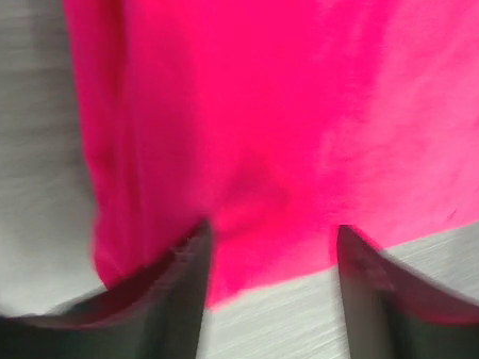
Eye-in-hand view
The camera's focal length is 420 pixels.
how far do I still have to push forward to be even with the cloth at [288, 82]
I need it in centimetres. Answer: 3.9
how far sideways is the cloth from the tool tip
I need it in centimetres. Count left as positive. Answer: -0.5
